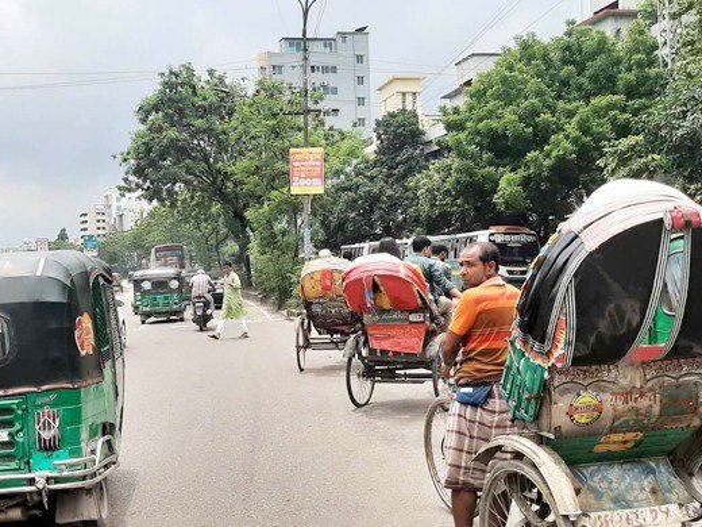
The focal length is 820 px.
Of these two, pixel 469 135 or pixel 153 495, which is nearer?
pixel 153 495

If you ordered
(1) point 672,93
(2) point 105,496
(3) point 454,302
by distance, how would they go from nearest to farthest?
1. (2) point 105,496
2. (3) point 454,302
3. (1) point 672,93

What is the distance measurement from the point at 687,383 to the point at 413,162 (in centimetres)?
4116

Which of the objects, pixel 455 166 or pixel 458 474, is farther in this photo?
pixel 455 166

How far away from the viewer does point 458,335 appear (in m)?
4.71

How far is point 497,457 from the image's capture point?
13.4 ft

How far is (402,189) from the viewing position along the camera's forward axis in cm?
4340

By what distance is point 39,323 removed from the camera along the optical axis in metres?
5.31

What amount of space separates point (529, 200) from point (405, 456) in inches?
926

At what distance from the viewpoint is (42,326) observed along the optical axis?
17.4 ft

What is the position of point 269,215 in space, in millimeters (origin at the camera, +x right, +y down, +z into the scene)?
(-3380, -1981, 33778)

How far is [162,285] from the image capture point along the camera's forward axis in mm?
28569

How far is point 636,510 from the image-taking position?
12.0 ft

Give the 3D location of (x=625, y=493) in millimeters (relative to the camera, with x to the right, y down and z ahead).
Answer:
(1236, 1037, 3741)

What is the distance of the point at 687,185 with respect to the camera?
20.7 metres

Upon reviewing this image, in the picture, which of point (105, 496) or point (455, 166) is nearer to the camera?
point (105, 496)

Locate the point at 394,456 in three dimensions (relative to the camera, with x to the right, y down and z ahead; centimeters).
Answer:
(40, 178, 759)

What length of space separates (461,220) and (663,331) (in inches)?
1338

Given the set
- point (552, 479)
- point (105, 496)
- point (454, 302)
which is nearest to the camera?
point (552, 479)

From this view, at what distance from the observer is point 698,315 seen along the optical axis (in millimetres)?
3669

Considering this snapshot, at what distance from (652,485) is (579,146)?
25.0m

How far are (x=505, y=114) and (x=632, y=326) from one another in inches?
1062

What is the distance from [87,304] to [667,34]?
21726mm
